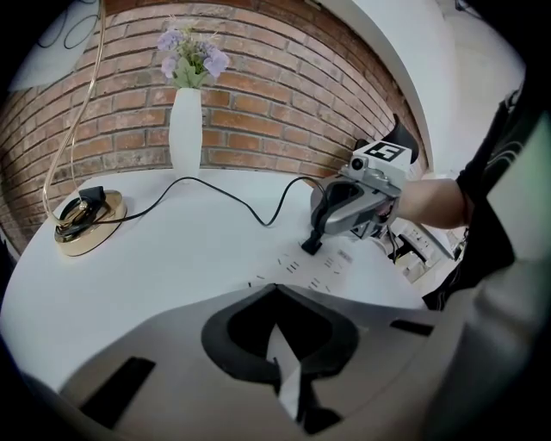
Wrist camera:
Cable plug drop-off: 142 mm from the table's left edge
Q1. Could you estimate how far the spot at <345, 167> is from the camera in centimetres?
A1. ~19.4 centimeters.

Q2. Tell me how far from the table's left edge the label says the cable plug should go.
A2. The label says it should go 142 mm from the table's left edge.

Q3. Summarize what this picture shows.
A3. A wide-angle view shows a white table against a brick wall, with a vase of purple flowers, a gold stand with a black cable, and a hand-held gripper near the cable's end.

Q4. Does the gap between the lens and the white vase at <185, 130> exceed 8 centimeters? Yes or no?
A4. Yes.

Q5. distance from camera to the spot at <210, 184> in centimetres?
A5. ~30.2 centimeters.

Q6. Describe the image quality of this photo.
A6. Slightly blurry, with fisheye distortion

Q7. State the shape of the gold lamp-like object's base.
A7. Round, like a disc

